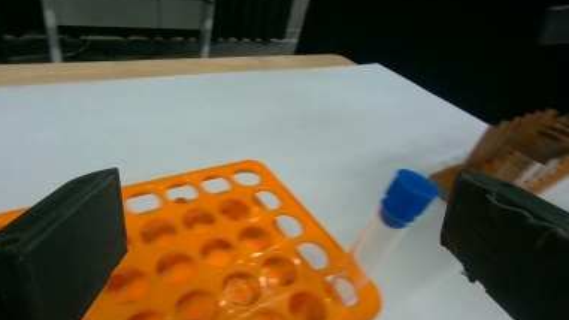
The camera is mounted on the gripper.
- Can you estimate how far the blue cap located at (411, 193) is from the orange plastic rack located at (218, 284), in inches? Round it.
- approximately 4 inches
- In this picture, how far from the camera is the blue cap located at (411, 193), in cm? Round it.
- approximately 11 centimeters
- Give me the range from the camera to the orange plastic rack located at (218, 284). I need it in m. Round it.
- approximately 0.15 meters
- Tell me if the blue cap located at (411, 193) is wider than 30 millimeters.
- no
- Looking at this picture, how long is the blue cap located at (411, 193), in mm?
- approximately 23 millimeters
